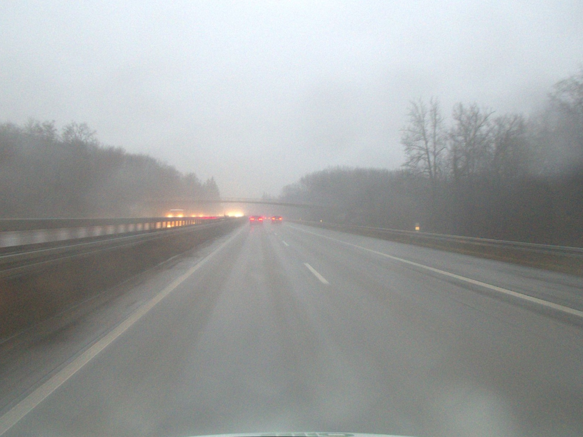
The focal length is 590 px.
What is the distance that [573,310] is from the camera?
10.3m

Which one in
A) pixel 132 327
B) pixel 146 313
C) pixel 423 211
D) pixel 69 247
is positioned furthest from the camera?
pixel 423 211

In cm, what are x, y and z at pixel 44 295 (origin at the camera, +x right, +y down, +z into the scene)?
(-344, 103, 812)

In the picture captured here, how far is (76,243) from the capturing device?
13.0 metres

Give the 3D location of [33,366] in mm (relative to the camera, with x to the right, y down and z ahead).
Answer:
(-2560, 1397, 5783)

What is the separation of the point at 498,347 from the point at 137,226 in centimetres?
1473

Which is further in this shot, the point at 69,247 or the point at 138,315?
the point at 69,247

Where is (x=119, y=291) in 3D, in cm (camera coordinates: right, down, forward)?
(-334, 136, 1137)

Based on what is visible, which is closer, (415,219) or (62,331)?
(62,331)

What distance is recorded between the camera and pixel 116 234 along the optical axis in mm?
17056

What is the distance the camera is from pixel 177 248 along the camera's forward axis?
21.5 metres

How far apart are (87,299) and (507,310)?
7006 millimetres

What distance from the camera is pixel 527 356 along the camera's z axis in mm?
6541

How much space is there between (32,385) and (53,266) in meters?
4.54

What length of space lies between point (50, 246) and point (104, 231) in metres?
3.93

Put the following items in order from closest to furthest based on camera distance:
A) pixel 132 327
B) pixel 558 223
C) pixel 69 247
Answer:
pixel 132 327 → pixel 69 247 → pixel 558 223

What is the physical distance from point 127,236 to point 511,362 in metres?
14.2

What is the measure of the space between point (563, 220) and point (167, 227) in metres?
33.2

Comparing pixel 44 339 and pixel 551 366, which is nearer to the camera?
pixel 551 366

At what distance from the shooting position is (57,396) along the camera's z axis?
16.7 ft

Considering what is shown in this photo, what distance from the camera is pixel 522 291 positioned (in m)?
12.7

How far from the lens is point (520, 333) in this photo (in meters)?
8.12

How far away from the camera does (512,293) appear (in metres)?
12.8
